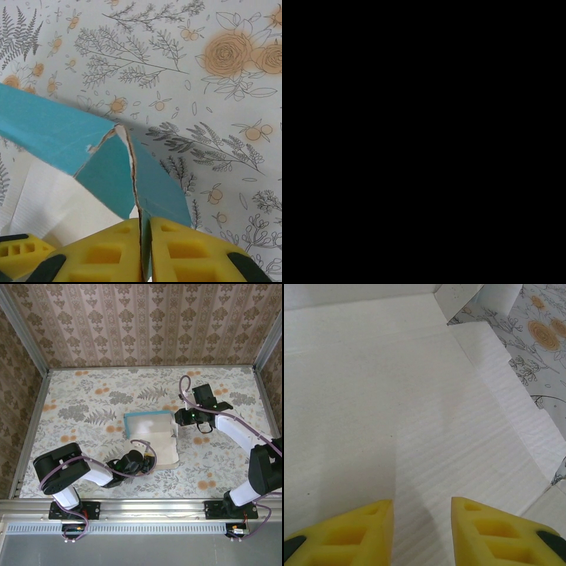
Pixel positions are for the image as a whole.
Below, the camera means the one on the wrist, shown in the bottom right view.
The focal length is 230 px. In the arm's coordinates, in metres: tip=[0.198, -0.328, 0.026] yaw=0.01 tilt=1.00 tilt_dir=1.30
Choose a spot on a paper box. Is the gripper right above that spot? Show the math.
Paper box: at (344, 431)
Spot straight below the gripper: (410, 513)
Gap right in the picture ≈ -0.034 m
Gap up in the picture ≈ 0.035 m
Picture right, in the arm's axes = (cos(yaw), sin(yaw)) = (cos(0.01), sin(0.01)) = (1.000, 0.010)
Picture up, in the arm's axes = (-sin(yaw), cos(yaw)) = (-0.010, 1.000)
Move = gap right × picture right + gap up × picture up = -0.034 × (1.000, 0.010) + 0.035 × (-0.010, 1.000) = (-0.034, 0.035) m
New position = tip + move = (0.198, -0.328) + (-0.034, 0.035) = (0.164, -0.293) m
Distance to move = √((-0.034)² + 0.035²) = 0.049 m
Lined up (within 0.02 m)? 0.049 ≥ 0.02, so no
